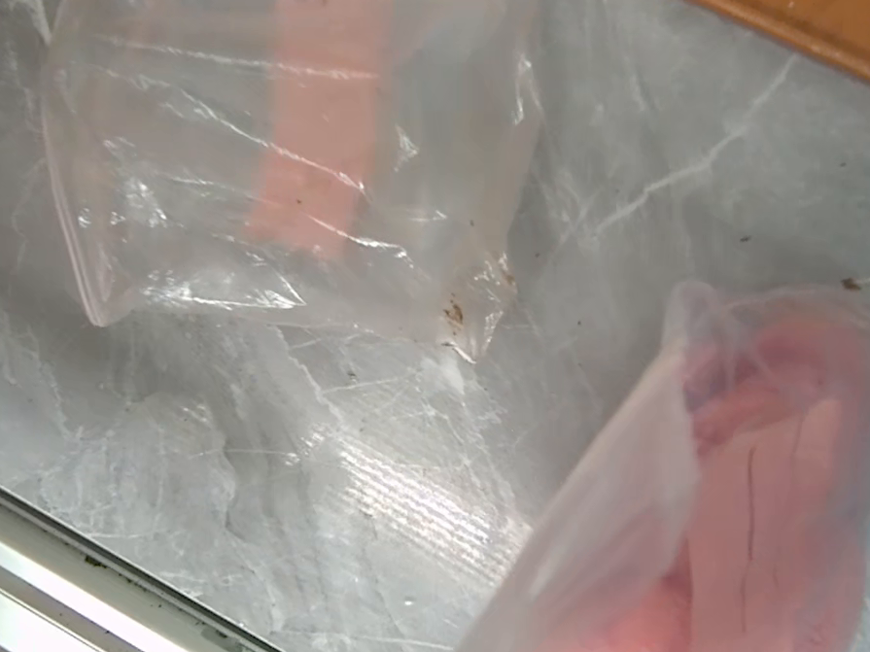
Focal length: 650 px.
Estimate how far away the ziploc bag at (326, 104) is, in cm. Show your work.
True size ≈ 17.1 cm
Endpoints: (43, 93), (540, 113)
Size in the image = sqrt((540 - 43)^2 + (113 - 93)^2) = 497 px
Depth = focal length * true size / size in the image = 650 * 17.1 / 497 = 22.4 cm
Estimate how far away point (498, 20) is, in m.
0.199
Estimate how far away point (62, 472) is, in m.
0.245
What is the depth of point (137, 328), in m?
0.232
